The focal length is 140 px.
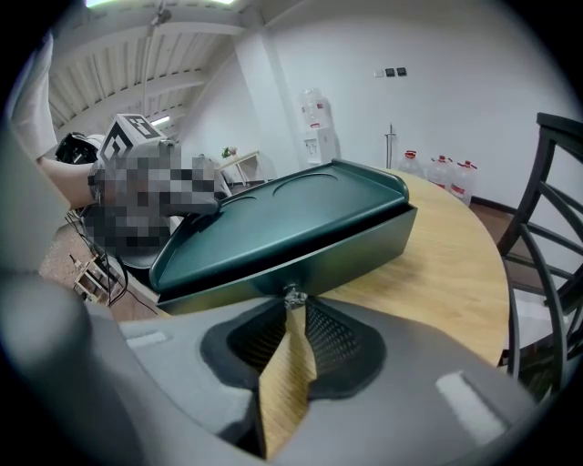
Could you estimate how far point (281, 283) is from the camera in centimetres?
10.2

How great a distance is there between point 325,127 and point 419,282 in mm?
1707

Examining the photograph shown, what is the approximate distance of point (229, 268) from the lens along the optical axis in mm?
93

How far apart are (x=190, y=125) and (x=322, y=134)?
4.16 meters

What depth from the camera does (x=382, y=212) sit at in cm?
9.6

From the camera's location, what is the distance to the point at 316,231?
102 millimetres

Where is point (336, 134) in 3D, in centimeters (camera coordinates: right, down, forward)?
(49.0, -117.4, 143.8)

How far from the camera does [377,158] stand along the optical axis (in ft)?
4.49

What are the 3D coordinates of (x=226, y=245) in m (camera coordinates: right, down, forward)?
(-0.060, 0.013, 0.109)

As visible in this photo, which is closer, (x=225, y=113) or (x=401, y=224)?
(x=401, y=224)

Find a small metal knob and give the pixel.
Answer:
(293, 294)

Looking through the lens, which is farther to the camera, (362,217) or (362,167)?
(362,167)

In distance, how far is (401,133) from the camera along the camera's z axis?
1043 mm

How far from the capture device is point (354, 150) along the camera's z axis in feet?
4.78

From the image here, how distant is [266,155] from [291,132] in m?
0.89

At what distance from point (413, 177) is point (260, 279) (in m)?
0.40

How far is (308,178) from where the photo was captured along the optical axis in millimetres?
171

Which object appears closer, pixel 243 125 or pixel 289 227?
pixel 289 227
